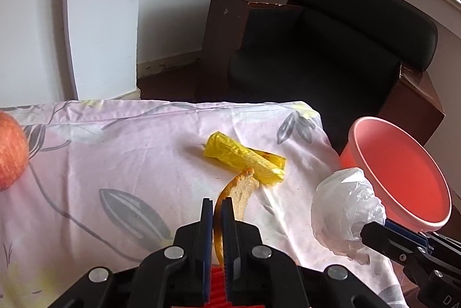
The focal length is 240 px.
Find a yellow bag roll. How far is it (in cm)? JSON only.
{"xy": [269, 166], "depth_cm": 25.5}
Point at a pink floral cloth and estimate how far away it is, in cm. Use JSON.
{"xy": [115, 175], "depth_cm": 23.8}
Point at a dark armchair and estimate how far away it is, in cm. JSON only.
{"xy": [343, 46], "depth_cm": 95.6}
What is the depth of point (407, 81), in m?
0.522
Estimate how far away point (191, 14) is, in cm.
123.4
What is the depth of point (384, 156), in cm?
38.7
